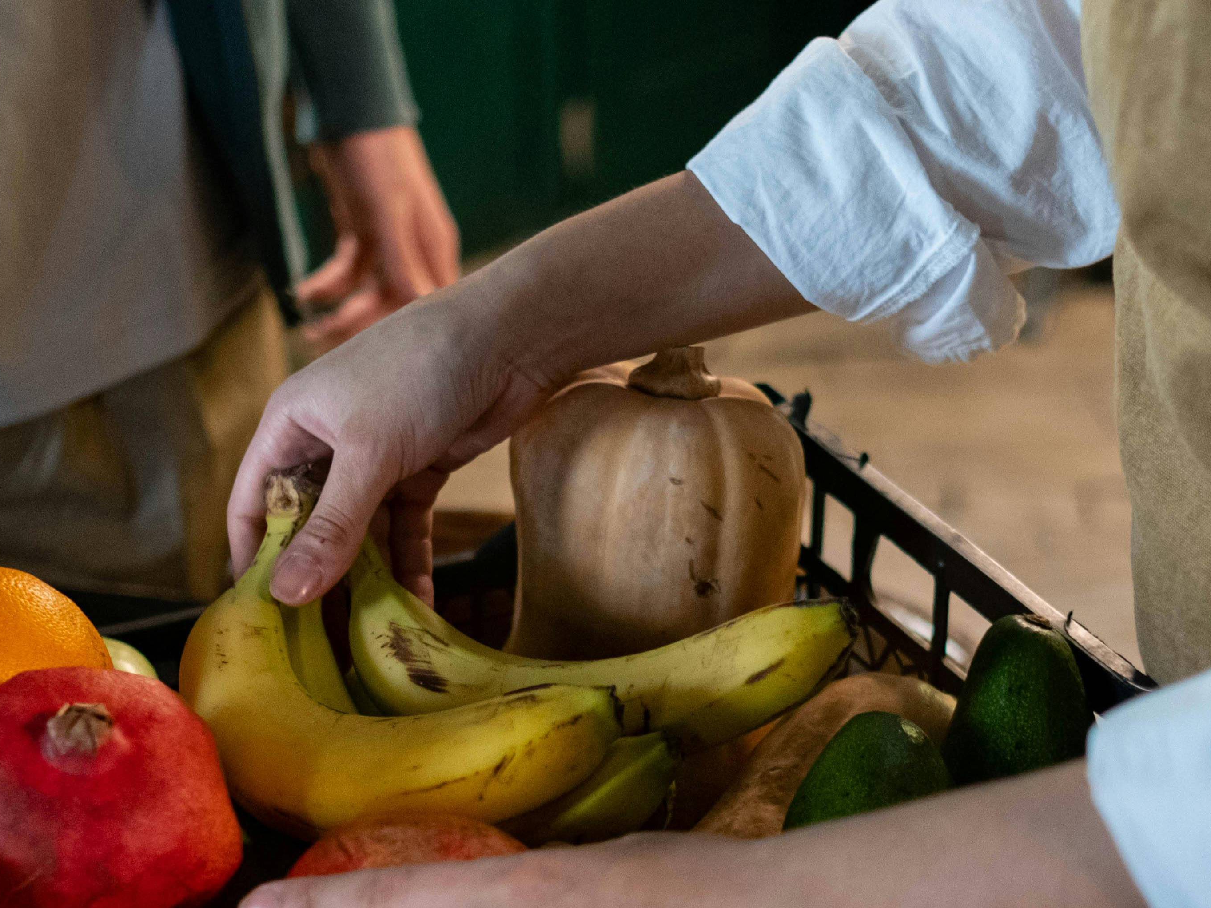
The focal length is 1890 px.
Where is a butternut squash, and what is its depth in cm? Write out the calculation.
Location: (650, 510)
Opposite edges: (509, 640), (769, 402)
Span in pixels = sqrt((769 - 509)**2 + (640 - 402)**2) = 352 px
Real span ~ 13.7 cm
Depth = focal length * real span / span in pixels = 1890 * 13.7 / 352 = 73.6 cm
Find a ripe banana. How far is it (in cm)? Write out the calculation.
Location: (647, 684)
Opposite edges: (349, 640), (826, 673)
Span in pixels = sqrt((826 - 349)**2 + (673 - 640)**2) = 478 px
Real span ~ 16.7 cm
Depth = focal length * real span / span in pixels = 1890 * 16.7 / 478 = 66.0 cm
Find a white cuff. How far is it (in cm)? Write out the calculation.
Location: (856, 210)
Opposite edges: (753, 101), (992, 348)
Span in pixels = sqrt((992 - 753)**2 + (348 - 101)**2) = 344 px
Real span ~ 12.8 cm
Depth = focal length * real span / span in pixels = 1890 * 12.8 / 344 = 70.3 cm
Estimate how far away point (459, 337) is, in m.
0.73
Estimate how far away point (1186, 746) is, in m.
0.46
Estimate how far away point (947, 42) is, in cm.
69.0
